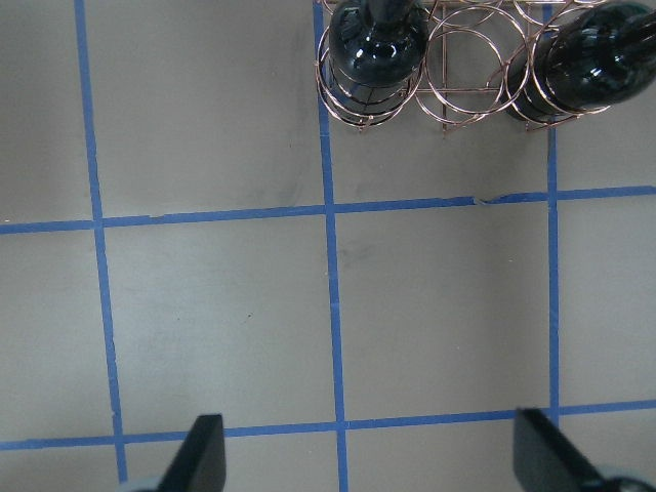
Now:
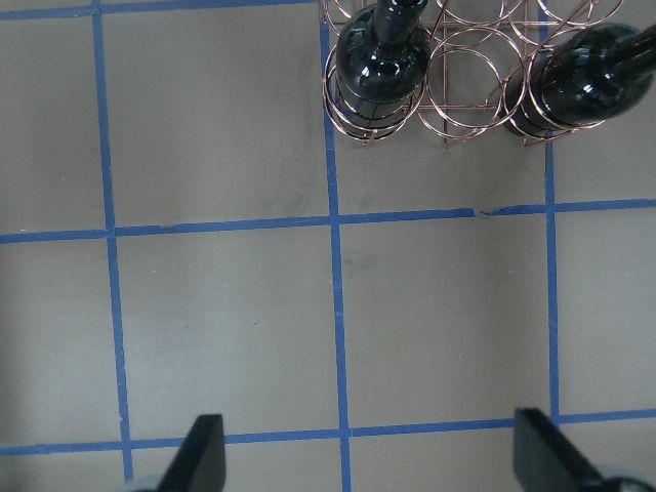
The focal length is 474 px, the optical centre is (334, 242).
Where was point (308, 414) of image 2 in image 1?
[303, 407]
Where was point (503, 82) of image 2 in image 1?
[505, 64]
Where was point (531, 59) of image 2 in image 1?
[535, 40]
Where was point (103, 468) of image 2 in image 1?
[95, 463]
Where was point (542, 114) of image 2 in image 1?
[546, 98]
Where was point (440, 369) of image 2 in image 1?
[438, 361]
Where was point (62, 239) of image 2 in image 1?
[47, 230]
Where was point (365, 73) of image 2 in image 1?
[359, 55]
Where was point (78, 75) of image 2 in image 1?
[60, 58]
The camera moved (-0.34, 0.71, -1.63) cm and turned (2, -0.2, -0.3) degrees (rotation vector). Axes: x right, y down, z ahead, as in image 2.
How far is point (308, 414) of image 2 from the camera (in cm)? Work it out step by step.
Same point in image 1: (303, 407)
Lens distortion: small
With the camera's turn undone = (303, 407) rotated by (-2, 0.2, 0.3) degrees = (303, 426)
Shift in y = 426 - 414 = 12 px
Pixels from centre = 426 - 242 = 184 px
Depth = (focal length * move down - pixels from centre * move ahead) / shift = (474 * 0.71 - 184 * (-1.63)) / 12 = (336.54 - (-299.92)) / 12 = 636.46 / 12 = 53.0 cm
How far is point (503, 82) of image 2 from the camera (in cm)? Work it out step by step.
Same point in image 1: (505, 64)
Lens distortion: small
With the camera's turn undone = (505, 64) rotated by (-2, 0.2, 0.3) degrees = (506, 83)
Shift in x = 506 - 503 = 3 px, too small to triangulate
Depth by eye ~ 47.7 cm
